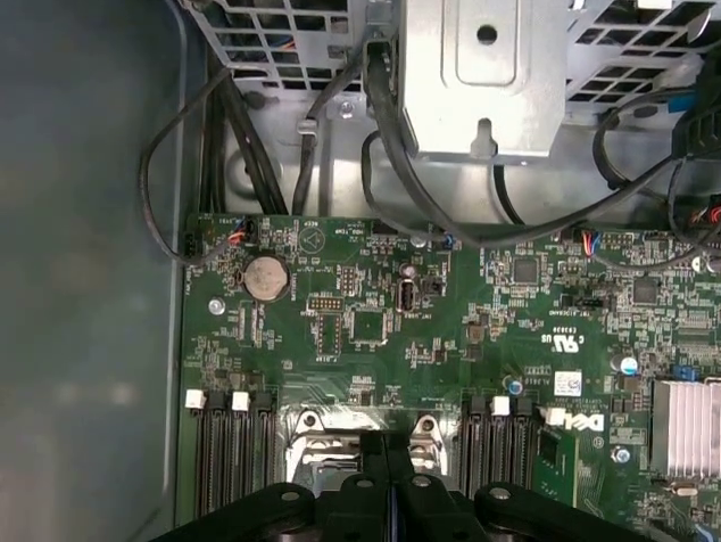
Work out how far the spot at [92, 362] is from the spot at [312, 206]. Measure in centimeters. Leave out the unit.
12.2
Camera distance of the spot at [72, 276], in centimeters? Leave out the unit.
13.4
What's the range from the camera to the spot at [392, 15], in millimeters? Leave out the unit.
151
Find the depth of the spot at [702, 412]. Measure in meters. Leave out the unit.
0.203
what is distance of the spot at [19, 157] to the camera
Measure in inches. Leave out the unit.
4.3
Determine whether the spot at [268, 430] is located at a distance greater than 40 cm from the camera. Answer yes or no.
No.
